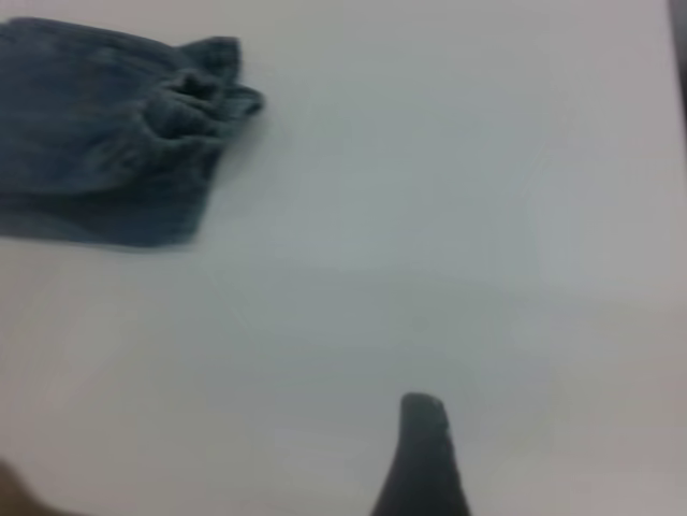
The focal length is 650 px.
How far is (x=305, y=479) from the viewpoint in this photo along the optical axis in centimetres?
40.0

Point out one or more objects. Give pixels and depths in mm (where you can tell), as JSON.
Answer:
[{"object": "waistband", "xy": [198, 91], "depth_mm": 505}, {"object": "pants", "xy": [98, 140]}]

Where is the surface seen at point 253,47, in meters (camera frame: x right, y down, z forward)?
(-0.080, -0.207, 0.629)

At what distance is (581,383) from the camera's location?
0.436 metres

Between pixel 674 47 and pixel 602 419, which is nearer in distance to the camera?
pixel 602 419

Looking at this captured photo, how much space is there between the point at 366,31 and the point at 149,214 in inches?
11.55

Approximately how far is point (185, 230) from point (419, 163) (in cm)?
19.6

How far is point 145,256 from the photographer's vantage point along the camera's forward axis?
0.491 meters

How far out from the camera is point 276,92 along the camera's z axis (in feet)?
1.936

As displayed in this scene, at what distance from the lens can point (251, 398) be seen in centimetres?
42.9

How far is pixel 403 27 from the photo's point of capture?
0.642 m

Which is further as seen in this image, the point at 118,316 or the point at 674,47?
the point at 674,47

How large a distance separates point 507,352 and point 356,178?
183 mm

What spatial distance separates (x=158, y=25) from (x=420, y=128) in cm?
29.0

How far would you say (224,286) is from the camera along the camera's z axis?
0.474m

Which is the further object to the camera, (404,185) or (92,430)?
(404,185)

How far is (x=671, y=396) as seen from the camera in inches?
17.04

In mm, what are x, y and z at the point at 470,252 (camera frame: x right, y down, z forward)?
(100, -9, 493)
